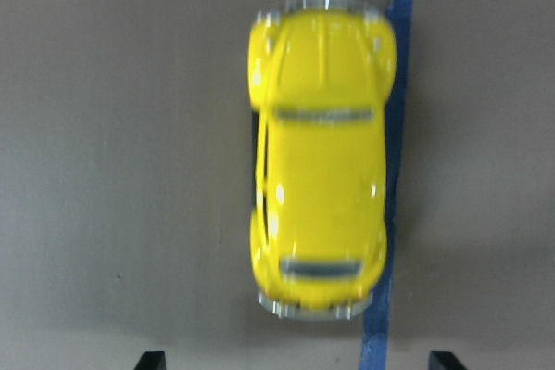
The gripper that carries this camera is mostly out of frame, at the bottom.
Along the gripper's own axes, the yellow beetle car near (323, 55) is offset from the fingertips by 0.7 centimeters to the right, 10.7 centimeters up and 1.9 centimeters back.
